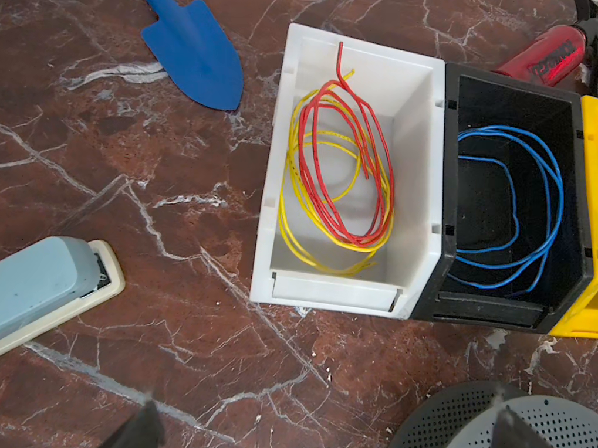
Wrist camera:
If the image were rotated 90 degrees counterclockwise, would the blue trowel be above or below the red spray bottle at (549, 54)?
Answer:
Below
If a vertical crop line were drawn between the blue trowel and the red spray bottle at (549, 54), which side, left or right, should you keep to retain the blue trowel?
Answer:
Left
